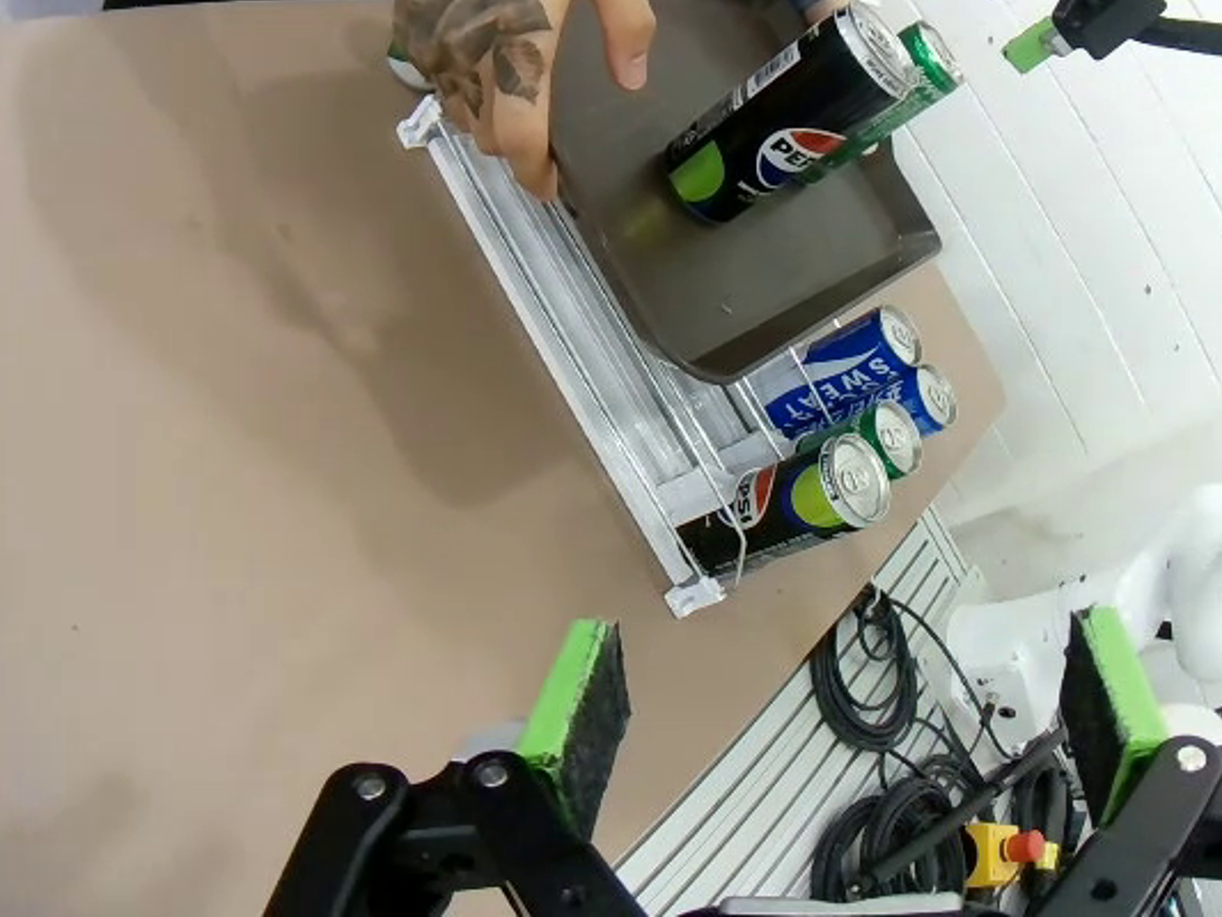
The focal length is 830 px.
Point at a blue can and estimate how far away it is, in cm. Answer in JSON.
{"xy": [872, 354], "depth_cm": 58.0}
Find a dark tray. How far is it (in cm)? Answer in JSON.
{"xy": [718, 296], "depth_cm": 46.7}
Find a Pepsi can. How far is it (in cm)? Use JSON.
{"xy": [847, 69], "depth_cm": 40.4}
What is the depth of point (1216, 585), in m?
0.712
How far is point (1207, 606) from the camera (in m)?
0.716
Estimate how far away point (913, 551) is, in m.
1.011
